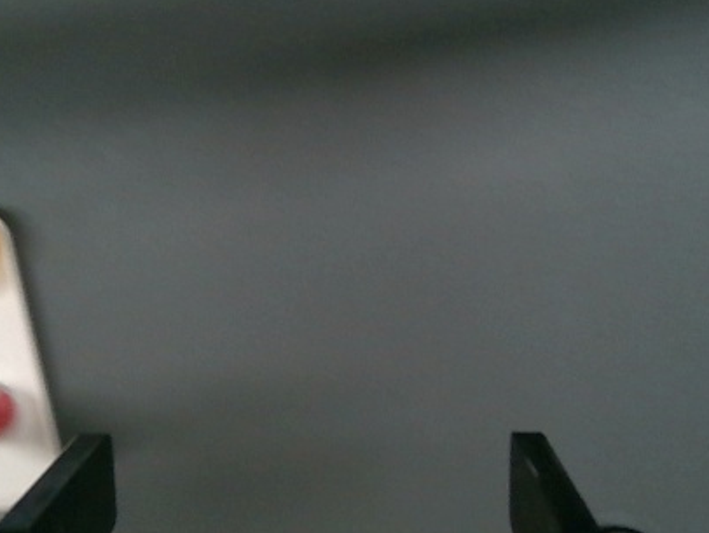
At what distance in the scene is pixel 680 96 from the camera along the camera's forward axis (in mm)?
541

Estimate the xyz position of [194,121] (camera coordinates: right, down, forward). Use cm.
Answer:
(-13.5, -12.2, 55.8)

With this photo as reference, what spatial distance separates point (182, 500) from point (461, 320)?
0.937ft

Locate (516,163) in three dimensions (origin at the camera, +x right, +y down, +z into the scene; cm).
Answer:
(13.3, -8.5, 55.2)

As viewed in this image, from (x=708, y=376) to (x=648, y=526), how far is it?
0.444 ft

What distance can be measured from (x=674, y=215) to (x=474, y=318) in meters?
0.185

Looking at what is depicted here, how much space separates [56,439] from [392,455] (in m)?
0.291

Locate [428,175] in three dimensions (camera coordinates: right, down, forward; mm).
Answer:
(61, -76, 556)

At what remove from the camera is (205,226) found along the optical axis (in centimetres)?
56.7

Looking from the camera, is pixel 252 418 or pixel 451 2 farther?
pixel 252 418

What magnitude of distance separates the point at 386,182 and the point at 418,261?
0.070 meters

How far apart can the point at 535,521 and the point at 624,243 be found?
19.03 inches

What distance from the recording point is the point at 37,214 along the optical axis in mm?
572

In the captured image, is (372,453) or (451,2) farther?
(372,453)

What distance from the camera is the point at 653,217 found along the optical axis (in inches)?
21.75

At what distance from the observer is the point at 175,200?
0.566 metres

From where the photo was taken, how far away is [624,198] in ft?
1.810

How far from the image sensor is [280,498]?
58.9cm

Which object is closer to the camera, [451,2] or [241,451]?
[451,2]

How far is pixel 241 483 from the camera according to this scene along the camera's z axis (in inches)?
23.18

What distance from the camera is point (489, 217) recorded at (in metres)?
0.558
